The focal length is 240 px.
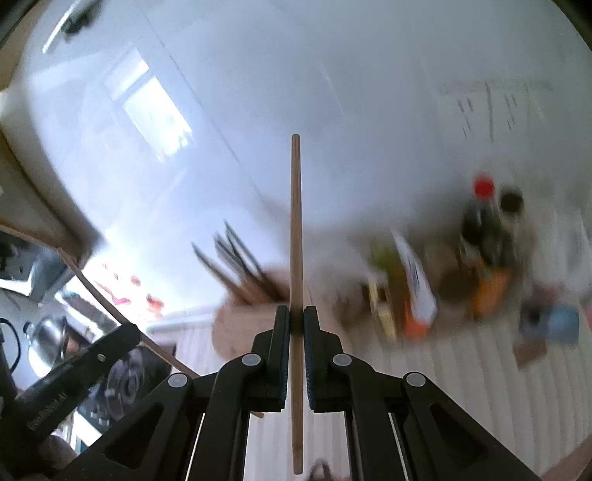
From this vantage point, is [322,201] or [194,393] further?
[322,201]

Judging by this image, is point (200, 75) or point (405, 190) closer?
point (200, 75)

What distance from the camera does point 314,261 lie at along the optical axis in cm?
45.6

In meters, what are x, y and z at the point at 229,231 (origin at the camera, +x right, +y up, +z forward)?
(-0.120, 0.016, 0.422)

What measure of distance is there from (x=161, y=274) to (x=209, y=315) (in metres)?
0.180

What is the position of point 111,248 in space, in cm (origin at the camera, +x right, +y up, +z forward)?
(-45.1, -2.0, 46.2)

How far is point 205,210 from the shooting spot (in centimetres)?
39.4

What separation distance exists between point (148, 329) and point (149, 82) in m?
0.743

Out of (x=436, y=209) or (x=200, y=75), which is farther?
(x=436, y=209)

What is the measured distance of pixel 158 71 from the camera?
0.236 m

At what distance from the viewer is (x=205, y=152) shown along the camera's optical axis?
1.069ft

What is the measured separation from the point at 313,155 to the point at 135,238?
407 millimetres

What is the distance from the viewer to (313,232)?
41.7cm

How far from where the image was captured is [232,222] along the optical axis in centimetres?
40.9

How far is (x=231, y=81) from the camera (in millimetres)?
258

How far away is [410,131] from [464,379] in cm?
42.0

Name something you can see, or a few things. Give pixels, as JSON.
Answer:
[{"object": "kettle", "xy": [46, 337]}, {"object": "pale utensil holder", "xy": [243, 329]}]

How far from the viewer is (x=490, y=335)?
31.4cm
